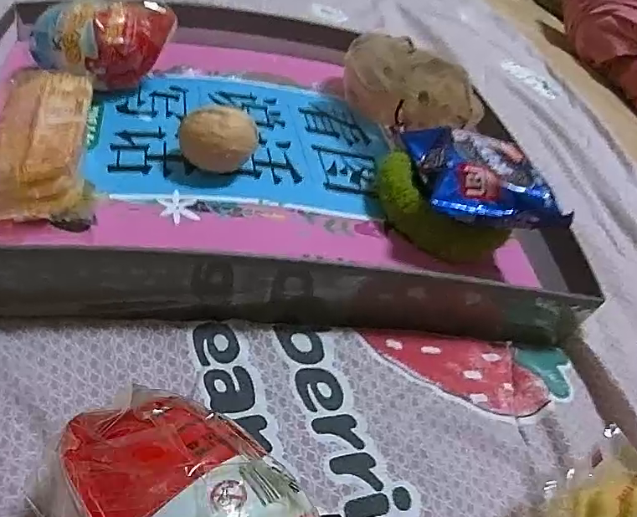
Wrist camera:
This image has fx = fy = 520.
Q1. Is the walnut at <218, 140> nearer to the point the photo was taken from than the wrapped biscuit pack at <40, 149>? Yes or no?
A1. No

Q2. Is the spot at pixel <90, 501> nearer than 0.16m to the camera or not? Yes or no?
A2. Yes

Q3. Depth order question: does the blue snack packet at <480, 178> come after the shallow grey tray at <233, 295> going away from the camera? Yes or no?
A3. Yes

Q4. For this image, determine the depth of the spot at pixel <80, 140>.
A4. 19.4cm

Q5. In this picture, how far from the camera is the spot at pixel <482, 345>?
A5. 21.9cm

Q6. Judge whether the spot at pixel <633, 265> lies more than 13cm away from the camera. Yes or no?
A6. Yes

